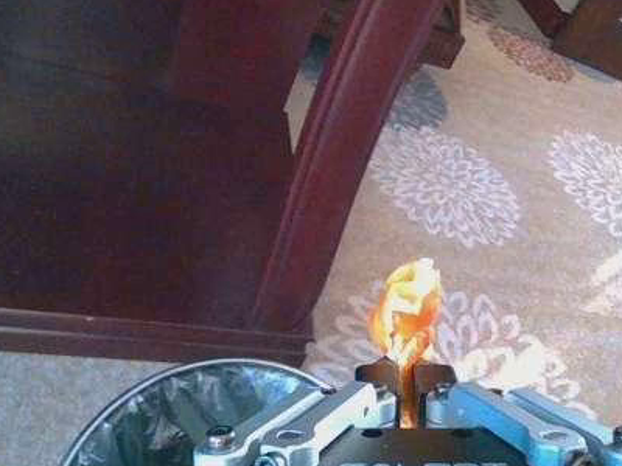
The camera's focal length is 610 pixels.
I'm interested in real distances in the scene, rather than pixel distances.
distance the point at (x=331, y=177) to the point at (x=621, y=252)	85.9 cm
the point at (x=543, y=84) or the point at (x=227, y=64) farther away	the point at (x=543, y=84)
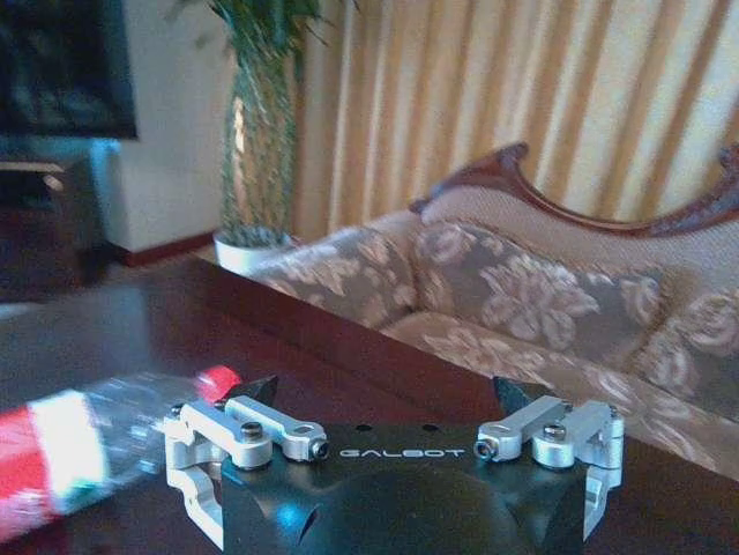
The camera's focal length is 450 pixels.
distance the bottle at (x=94, y=444) to the point at (x=698, y=32)	201.4 cm
the bottle at (x=94, y=444) or the point at (x=422, y=142) farther away	the point at (x=422, y=142)
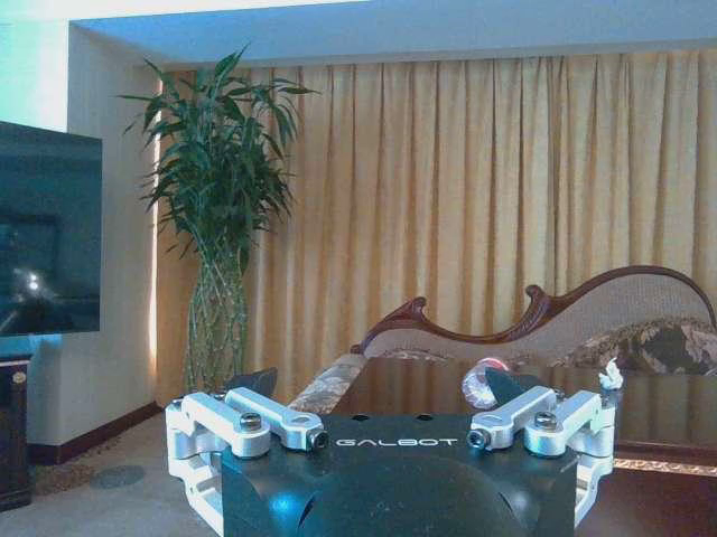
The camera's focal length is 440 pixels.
distance the point at (x=566, y=220) to the point at (x=497, y=303)	64.4 cm
the point at (x=560, y=351) or the point at (x=676, y=248) farther away	the point at (x=676, y=248)
